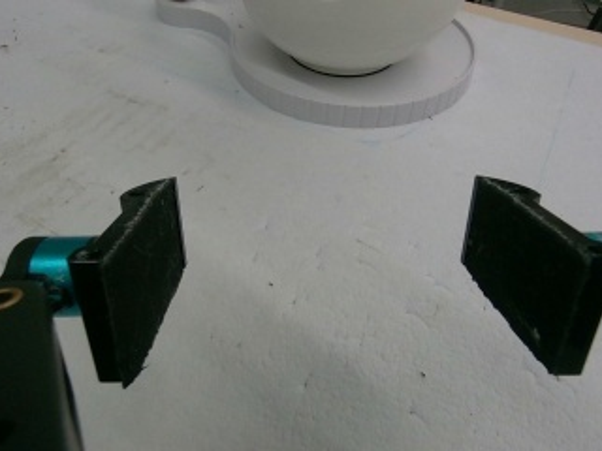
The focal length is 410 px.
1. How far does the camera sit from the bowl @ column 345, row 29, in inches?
About 8.2 inches from the camera.
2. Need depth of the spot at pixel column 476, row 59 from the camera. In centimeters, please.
Somewhere near 29.4 centimeters.
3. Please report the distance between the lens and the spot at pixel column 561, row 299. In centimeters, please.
8.0 centimeters, roughly.
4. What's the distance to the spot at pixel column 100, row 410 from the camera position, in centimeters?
Estimated at 13.8 centimeters.
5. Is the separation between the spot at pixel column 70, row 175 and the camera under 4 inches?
No
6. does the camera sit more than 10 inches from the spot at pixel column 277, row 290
No
